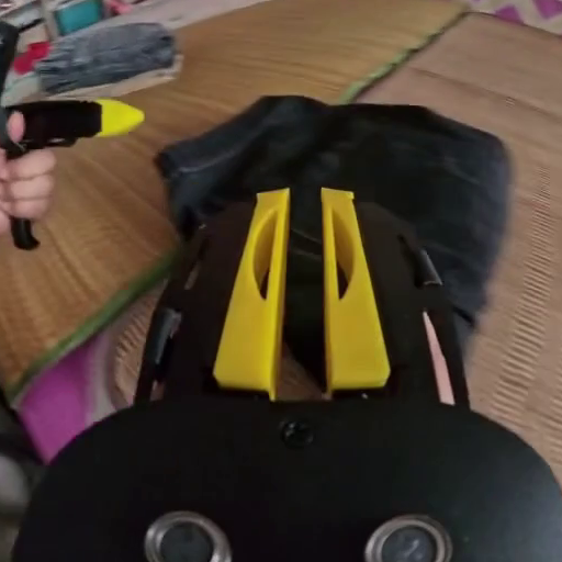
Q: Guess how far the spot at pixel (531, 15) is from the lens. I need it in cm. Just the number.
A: 94.5
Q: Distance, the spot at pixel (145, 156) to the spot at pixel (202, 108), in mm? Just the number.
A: 189
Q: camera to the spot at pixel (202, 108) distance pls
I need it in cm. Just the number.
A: 59.7
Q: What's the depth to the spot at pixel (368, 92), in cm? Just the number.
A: 58.8
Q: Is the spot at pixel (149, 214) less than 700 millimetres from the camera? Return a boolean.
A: true
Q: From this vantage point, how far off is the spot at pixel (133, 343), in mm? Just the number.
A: 334
